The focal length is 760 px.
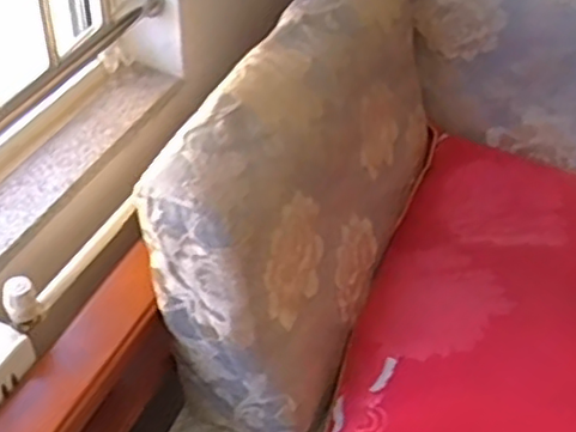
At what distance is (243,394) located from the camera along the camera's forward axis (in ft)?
3.436

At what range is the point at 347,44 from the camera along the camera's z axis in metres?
1.167

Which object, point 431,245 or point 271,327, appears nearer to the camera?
point 271,327

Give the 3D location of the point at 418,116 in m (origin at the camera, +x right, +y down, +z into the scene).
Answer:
(0.246, -0.188, 1.451)

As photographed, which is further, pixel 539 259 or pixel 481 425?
pixel 539 259

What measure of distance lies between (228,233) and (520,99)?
82.7 cm

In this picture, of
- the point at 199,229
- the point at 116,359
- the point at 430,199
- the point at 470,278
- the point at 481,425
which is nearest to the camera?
the point at 199,229

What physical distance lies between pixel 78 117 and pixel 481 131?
31.34 inches

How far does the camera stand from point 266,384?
1019 millimetres

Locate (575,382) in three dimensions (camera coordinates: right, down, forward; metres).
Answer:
(0.417, 0.242, 1.127)

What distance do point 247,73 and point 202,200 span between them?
23.4cm

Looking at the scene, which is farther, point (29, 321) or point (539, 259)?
point (539, 259)

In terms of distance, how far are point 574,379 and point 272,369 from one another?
0.453 metres

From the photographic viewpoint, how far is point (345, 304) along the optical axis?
1.205 m

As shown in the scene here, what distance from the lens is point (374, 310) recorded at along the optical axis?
1.244 metres

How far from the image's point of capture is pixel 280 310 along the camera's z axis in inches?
39.30

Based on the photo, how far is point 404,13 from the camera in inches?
53.97

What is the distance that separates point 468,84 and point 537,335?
0.534 m

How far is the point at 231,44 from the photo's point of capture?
84.03 inches

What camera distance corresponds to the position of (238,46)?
2137 mm

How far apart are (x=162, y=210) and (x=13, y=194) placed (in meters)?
0.285

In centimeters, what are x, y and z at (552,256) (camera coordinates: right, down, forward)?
(44.3, 6.8, 129.8)

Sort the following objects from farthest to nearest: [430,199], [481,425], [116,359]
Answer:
[430,199]
[481,425]
[116,359]
